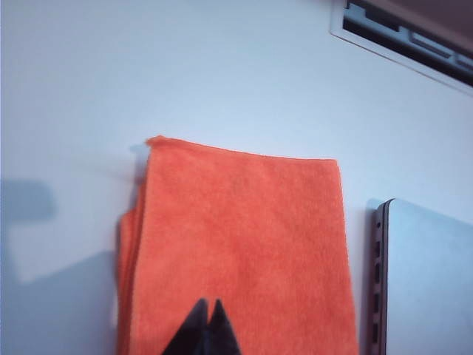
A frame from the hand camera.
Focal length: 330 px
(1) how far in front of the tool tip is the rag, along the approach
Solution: 11.7 cm.
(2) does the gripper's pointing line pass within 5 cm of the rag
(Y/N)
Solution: N.
